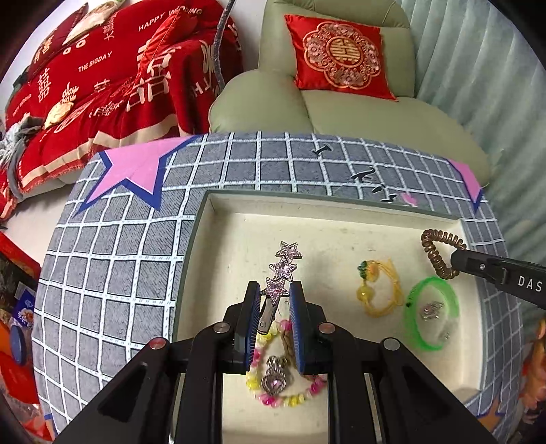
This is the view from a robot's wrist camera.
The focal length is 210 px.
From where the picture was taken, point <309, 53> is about 0.542 m away.
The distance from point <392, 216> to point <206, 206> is 0.183 m.
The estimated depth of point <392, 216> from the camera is 0.195 m.
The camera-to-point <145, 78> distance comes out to 0.414 m.
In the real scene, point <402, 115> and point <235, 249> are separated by 0.753 m, point to point.
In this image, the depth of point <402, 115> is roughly 0.563 m.
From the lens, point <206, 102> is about 0.530 m away.
